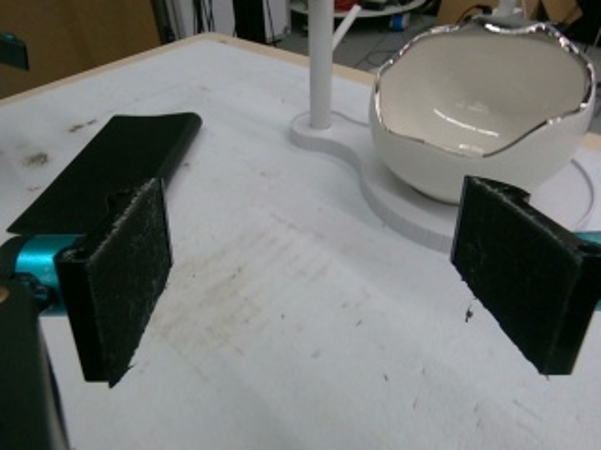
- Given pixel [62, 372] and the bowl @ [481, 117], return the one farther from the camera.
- the bowl @ [481, 117]
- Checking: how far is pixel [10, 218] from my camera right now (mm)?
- 321 mm
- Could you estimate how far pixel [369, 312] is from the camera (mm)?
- 241 mm
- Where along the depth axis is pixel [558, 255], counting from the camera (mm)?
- 78 mm
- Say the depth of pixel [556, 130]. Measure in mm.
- 228 mm
